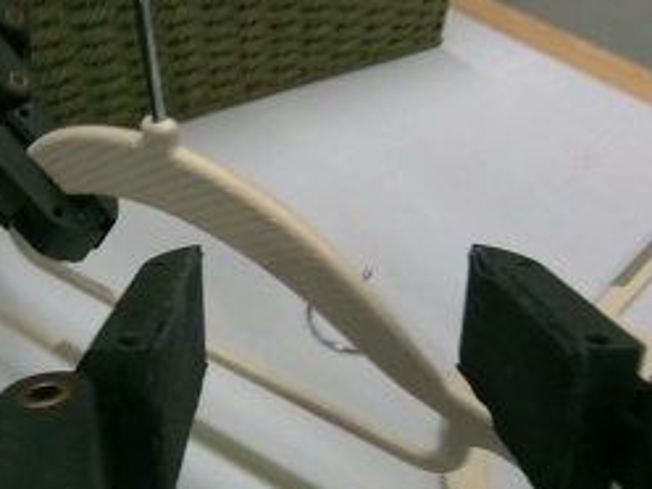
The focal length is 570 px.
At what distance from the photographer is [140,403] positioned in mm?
70

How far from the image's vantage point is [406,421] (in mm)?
241

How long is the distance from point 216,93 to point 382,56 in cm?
14.5

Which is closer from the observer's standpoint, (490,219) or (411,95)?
(490,219)

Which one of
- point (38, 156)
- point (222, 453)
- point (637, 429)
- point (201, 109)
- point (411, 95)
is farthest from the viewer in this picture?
point (411, 95)

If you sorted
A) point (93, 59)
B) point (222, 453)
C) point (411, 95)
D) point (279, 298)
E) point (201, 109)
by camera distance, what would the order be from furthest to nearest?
point (411, 95) → point (201, 109) → point (93, 59) → point (279, 298) → point (222, 453)

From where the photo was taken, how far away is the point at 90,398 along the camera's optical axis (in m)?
0.065

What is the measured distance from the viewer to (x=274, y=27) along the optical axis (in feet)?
1.286

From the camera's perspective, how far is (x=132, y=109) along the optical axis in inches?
14.42

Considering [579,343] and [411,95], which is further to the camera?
[411,95]

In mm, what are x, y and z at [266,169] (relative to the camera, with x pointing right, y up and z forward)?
(-38, 47, 361)

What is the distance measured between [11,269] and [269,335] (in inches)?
5.63

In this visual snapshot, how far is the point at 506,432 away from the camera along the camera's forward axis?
91mm

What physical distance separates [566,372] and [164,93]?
348 millimetres

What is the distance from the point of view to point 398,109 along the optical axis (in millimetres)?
420

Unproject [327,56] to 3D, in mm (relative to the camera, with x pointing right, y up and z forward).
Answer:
(0, 141, 431)

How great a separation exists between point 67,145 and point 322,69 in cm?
32.5

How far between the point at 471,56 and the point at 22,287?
1.271 feet

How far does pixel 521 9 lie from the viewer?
5.180ft

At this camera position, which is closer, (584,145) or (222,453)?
(222,453)

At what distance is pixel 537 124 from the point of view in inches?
16.33

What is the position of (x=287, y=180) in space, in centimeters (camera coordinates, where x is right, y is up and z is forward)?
(-2.4, 4.0, 35.5)

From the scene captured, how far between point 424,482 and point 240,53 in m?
0.294
